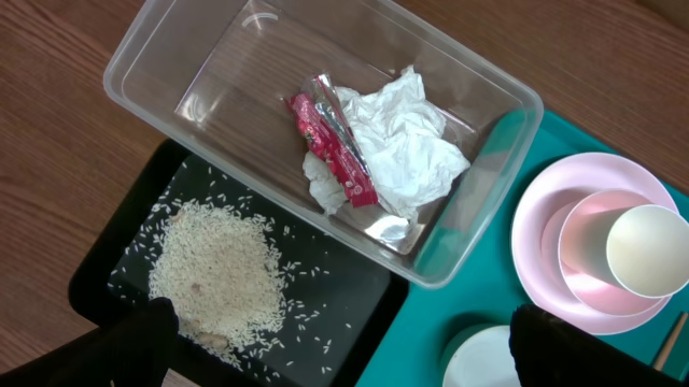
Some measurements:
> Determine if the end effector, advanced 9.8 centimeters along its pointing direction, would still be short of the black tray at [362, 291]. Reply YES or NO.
YES.
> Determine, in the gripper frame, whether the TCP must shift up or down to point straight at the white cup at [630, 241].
Down.
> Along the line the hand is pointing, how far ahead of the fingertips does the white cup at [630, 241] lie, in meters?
0.169 meters.
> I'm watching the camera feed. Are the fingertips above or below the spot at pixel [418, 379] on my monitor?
Above.
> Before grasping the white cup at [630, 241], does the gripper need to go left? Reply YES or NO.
NO.
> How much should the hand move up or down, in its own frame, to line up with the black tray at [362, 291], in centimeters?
17.9 centimeters down.
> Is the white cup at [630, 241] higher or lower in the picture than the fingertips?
Higher.
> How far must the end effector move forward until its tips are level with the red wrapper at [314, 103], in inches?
10.1 inches.
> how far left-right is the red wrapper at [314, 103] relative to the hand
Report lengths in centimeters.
2.9 centimeters to the left.
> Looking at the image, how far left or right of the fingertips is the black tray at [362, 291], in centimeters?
1.7 centimeters to the right.
